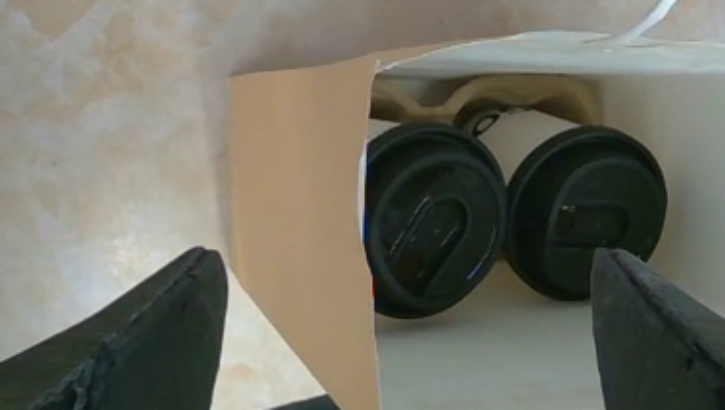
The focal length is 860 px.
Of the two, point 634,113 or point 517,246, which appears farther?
point 634,113

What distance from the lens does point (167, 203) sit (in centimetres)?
48.1

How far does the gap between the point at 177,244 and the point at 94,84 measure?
0.323 feet

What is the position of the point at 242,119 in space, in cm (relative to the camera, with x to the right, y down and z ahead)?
(-6.2, -4.5, 44.7)

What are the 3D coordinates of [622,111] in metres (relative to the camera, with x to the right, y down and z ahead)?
(0.147, -0.053, 0.474)

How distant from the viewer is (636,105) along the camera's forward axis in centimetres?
46.1

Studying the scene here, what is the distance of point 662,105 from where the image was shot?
17.13 inches

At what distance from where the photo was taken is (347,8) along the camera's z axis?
496 millimetres

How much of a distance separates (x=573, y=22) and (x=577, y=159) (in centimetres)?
18.0

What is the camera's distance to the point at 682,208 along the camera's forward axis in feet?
1.412

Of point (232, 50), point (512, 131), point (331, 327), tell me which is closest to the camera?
point (331, 327)

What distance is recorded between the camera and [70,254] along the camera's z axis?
1.540 ft

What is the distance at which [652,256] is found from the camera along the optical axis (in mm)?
453

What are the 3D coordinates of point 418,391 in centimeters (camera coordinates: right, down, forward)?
(2.0, 6.5, 30.6)

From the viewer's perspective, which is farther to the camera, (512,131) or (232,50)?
(232,50)

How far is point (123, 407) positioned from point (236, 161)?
366 mm

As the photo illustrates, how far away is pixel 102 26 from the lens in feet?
1.500

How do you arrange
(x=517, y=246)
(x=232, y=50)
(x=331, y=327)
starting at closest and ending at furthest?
(x=331, y=327)
(x=517, y=246)
(x=232, y=50)

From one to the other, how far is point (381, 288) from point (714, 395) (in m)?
0.280

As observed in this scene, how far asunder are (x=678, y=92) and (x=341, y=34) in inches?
7.58

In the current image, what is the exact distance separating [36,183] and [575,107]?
301 mm

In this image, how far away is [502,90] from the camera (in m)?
0.481
